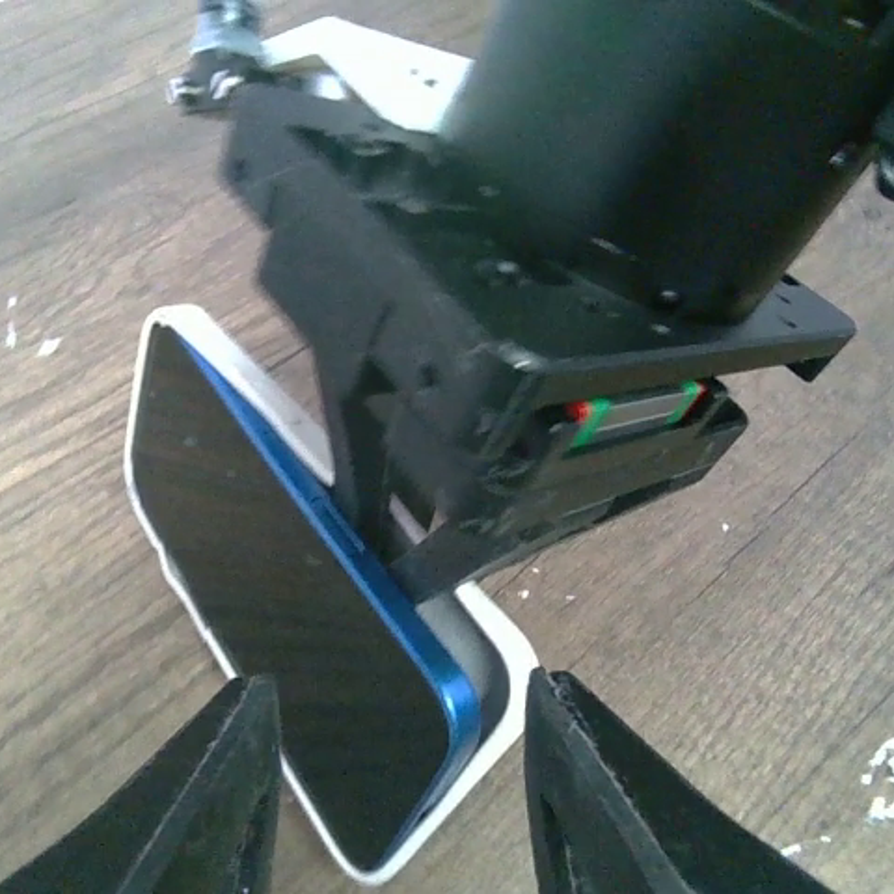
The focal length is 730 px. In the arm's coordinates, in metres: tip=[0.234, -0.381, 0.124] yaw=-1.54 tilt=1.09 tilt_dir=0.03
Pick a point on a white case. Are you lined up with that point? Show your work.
White case: pixel (494, 662)
Where the gripper would land, going straight down: (406, 829)
Gap right in the image ~ 0.018 m
Gap up in the image ~ 0.024 m
Image right, in the arm's axes = (cos(yaw), sin(yaw)) = (cos(-1.54), sin(-1.54)) = (0.031, -1.000)
Image up, in the arm's axes = (-sin(yaw), cos(yaw)) = (1.000, 0.031)
Move = gap right * image right + gap up * image up = 0.018 * (0.031, -1.000) + 0.024 * (1.000, 0.031) = (0.025, -0.017) m
New position = tip + move = (0.234, -0.381) + (0.025, -0.017) = (0.259, -0.398) m
Distance to move = sqrt(0.025**2 + (-0.017)**2) = 0.030 m
Lined up (within 0.02 m)? 0.030 >= 0.02, so no
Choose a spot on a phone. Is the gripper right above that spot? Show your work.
Phone: pixel (289, 596)
Where the gripper would land, going straight down: (406, 829)
Gap right in the image ~ -0.027 m
Gap up in the image ~ 0.048 m
Image right, in the arm's axes = (cos(yaw), sin(yaw)) = (cos(-1.54), sin(-1.54)) = (0.031, -1.000)
Image up, in the arm's axes = (-sin(yaw), cos(yaw)) = (1.000, 0.031)
Move = gap right * image right + gap up * image up = -0.027 * (0.031, -1.000) + 0.048 * (1.000, 0.031) = (0.047, 0.028) m
New position = tip + move = (0.234, -0.381) + (0.047, 0.028) = (0.281, -0.353) m
Distance to move = sqrt(0.047**2 + 0.028**2) = 0.055 m
Lined up (within 0.02 m)? 0.055 >= 0.02, so no
